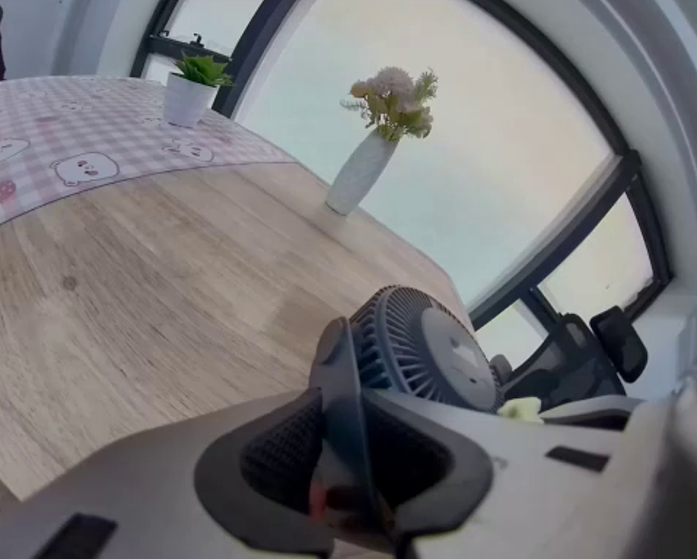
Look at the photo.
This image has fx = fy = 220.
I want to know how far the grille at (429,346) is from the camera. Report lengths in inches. Around 5.1 in.
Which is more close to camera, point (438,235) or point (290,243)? Point (290,243).
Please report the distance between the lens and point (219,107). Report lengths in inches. Around 32.4 in.
